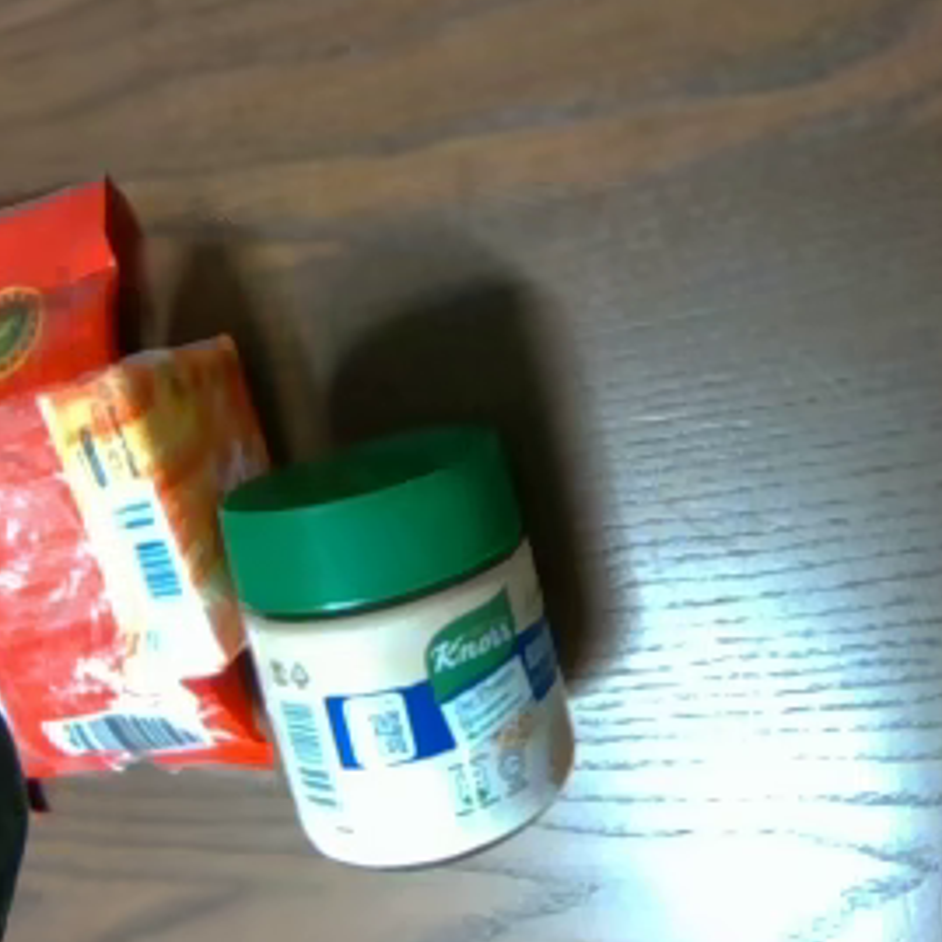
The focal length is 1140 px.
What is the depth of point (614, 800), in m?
0.299
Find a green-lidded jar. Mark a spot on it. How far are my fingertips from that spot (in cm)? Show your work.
Where the fingertips would meet: at (561, 776), depth: about 9.5 cm
Green-lidded jar: at (376, 544), depth: about 23.1 cm
Forward = object depth - fingertip depth = 23.1 - 9.5 = 13.6 cm
Right of the fingertips: about -3.8 cm
Down from the fingertips: about 0.3 cm
Total distance = sqrt(forward^2 + right^2 + down^2) = sqrt(13.6^2 + (-3.8)^2 + 0.3^2) = 14.1 cm
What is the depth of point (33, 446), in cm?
27.9
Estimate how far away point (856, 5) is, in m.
0.243
